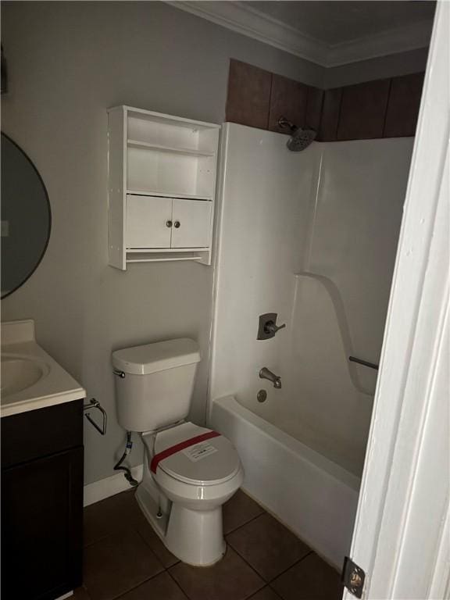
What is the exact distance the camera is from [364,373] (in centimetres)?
242

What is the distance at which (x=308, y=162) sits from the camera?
98.6 inches

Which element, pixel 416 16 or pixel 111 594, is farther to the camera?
pixel 416 16

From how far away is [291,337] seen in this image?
2.74 m

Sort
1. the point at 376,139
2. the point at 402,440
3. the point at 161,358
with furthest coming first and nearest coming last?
the point at 376,139
the point at 161,358
the point at 402,440

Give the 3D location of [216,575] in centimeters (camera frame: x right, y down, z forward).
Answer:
(-3, 111, 178)

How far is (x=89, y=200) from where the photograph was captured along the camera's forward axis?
1.81 metres

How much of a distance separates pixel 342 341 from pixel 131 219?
1373mm

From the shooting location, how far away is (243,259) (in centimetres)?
236

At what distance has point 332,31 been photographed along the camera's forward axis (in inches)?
86.5

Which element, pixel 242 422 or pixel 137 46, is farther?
pixel 242 422

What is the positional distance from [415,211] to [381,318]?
183 cm

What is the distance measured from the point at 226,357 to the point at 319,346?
58 centimetres

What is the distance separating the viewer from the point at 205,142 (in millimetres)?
2078

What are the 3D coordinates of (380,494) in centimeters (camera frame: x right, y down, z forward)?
(24, 30, 67)

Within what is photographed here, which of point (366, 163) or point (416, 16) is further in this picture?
point (366, 163)

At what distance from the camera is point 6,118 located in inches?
61.5

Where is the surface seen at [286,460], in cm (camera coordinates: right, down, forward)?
(28, 73, 200)

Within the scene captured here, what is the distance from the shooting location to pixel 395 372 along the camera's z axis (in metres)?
0.63

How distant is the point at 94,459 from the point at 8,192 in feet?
4.12

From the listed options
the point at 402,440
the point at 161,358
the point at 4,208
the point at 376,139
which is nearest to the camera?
the point at 402,440

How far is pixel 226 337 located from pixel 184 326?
265 millimetres

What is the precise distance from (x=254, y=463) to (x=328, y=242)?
129 cm
